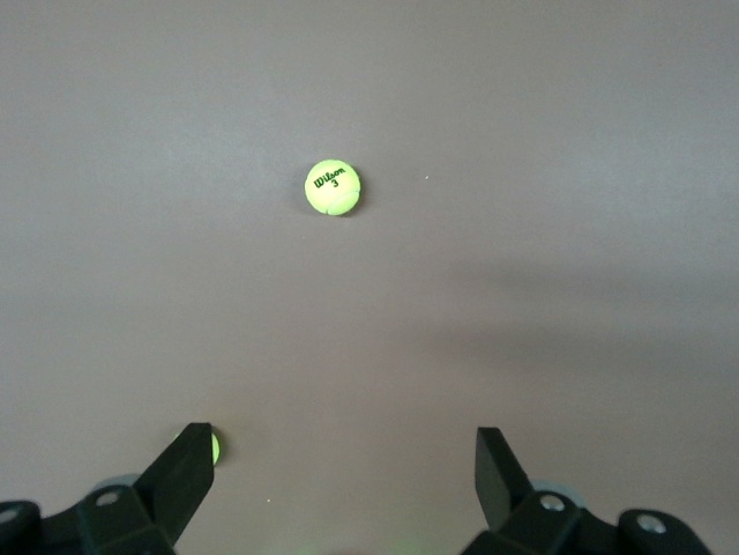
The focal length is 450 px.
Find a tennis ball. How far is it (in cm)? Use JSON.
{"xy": [331, 182], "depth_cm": 53.9}
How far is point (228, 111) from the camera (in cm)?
58.4
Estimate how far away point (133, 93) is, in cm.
58.4
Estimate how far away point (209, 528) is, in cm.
68.7
